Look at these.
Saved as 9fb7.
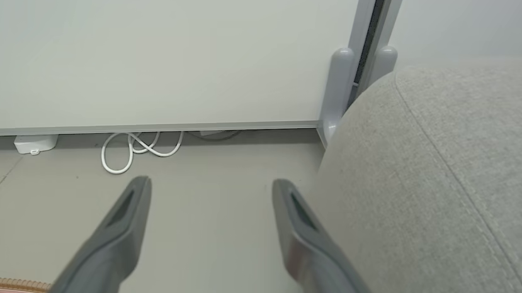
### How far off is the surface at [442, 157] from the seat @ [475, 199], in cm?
About 4.1 centimetres

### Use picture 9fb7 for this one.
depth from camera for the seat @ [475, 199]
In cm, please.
About 19.8 centimetres

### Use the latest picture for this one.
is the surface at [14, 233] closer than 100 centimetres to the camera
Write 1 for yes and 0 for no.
1

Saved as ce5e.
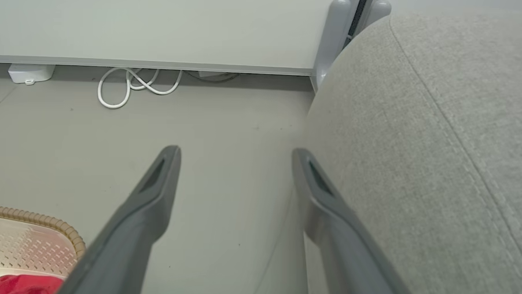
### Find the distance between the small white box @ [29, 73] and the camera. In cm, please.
About 63.4 centimetres

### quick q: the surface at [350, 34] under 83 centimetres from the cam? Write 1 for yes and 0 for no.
1

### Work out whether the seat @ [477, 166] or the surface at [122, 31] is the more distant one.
The surface at [122, 31]

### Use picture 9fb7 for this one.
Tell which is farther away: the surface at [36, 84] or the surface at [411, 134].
The surface at [36, 84]

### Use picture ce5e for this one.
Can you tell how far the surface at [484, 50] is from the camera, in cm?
About 21.2 centimetres

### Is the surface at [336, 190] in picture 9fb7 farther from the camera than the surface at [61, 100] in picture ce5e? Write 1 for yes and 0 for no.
0

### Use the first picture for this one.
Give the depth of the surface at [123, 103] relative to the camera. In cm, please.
About 63.9 centimetres

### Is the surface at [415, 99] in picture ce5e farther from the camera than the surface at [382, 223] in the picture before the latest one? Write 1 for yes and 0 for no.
0

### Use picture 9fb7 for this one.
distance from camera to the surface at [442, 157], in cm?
About 23.1 centimetres

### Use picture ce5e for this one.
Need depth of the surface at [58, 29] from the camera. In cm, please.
About 55.1 centimetres

